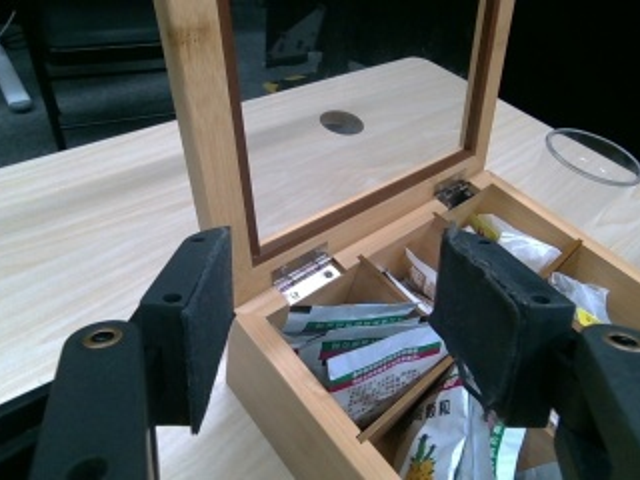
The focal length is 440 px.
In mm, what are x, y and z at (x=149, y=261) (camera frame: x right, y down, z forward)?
(-123, 15, 307)

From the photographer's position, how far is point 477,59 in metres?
0.277

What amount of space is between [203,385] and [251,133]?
0.128 meters

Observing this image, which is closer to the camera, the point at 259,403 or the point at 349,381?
the point at 349,381

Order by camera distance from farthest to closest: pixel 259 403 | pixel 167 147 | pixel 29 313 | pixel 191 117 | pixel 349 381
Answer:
pixel 167 147, pixel 29 313, pixel 259 403, pixel 349 381, pixel 191 117

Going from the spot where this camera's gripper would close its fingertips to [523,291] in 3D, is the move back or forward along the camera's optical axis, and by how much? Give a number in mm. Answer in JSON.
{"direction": "back", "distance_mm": 34}

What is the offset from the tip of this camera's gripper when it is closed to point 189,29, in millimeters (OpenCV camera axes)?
(-49, -79, 30)

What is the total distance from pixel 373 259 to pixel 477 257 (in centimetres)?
15.6

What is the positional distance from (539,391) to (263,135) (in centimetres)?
14.8

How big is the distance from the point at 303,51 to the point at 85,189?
24.7 centimetres

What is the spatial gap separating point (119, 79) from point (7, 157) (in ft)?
1.798

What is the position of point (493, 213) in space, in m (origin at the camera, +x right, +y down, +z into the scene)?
(0.126, -0.020, 0.323)

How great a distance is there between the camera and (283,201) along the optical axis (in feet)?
0.696

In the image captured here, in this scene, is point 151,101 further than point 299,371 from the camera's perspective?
Yes

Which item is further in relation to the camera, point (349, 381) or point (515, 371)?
point (349, 381)

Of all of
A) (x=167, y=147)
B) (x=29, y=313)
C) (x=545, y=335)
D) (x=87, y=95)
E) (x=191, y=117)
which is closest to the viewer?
(x=545, y=335)

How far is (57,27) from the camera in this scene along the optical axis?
0.954 meters

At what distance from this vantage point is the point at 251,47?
0.165 m

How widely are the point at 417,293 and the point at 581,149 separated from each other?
0.649 ft

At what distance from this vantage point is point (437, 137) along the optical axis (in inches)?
11.23

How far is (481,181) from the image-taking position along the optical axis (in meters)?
0.320

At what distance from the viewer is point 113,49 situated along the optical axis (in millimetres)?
981

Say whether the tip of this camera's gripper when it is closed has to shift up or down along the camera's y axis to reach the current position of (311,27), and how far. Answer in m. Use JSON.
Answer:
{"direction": "up", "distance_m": 0.098}

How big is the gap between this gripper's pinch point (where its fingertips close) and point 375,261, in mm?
141

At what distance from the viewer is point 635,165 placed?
1.092 ft

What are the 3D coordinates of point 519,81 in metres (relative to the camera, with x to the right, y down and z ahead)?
(0.400, -0.321, 0.890)

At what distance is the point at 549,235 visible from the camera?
30.0 cm
